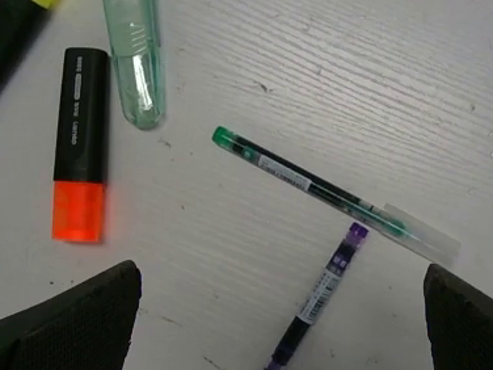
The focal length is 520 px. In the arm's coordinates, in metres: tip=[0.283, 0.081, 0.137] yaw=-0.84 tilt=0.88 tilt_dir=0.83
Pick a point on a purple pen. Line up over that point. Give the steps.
Purple pen: at (308, 322)
Going straight down, the gripper lands at: (319, 246)
Error right in the picture ≈ -0.005 m
Error up in the picture ≈ -0.040 m
Picture right, in the arm's axes = (cos(yaw), sin(yaw)) = (cos(-0.84), sin(-0.84)) = (0.667, -0.745)
Picture up, in the arm's axes = (-sin(yaw), cos(yaw)) = (0.745, 0.667)
Move = error right × picture right + error up × picture up = -0.005 × (0.667, -0.745) + (-0.040) × (0.745, 0.667) = (-0.033, -0.023) m
Goal = tip + move = (0.283, 0.081) + (-0.033, -0.023) = (0.250, 0.058) m
Distance to move = √((-0.033)² + (-0.023)²) = 0.040 m
Lined up already (within 0.02 m)? 0.040 ≥ 0.02, so no
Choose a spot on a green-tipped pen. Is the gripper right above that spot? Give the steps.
Green-tipped pen: at (335, 194)
Going straight down, the gripper lands at: (319, 246)
Error right in the picture ≈ 0.008 m
Error up in the picture ≈ 0.027 m
Picture right, in the arm's axes = (cos(yaw), sin(yaw)) = (cos(-0.84), sin(-0.84)) = (0.667, -0.745)
Picture up, in the arm's axes = (-sin(yaw), cos(yaw)) = (0.745, 0.667)
Move = error right × picture right + error up × picture up = 0.008 × (0.667, -0.745) + 0.027 × (0.745, 0.667) = (0.025, 0.012) m
Goal = tip + move = (0.283, 0.081) + (0.025, 0.012) = (0.308, 0.093) m
Distance to move = √(0.025² + 0.012²) = 0.028 m
Lined up (within 0.02 m)? 0.028 ≥ 0.02, so no
